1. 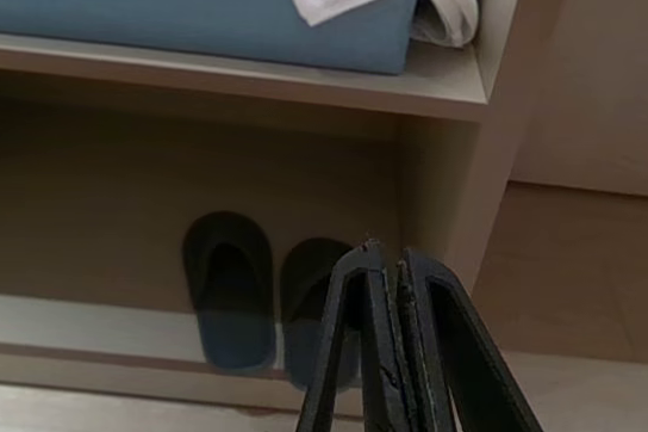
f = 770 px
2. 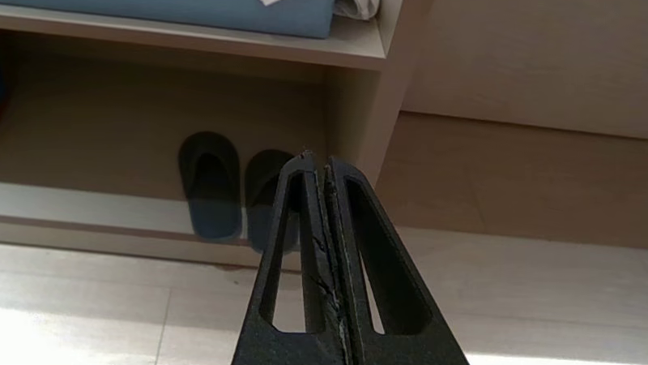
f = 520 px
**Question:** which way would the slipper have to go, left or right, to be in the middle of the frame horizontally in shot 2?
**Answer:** right

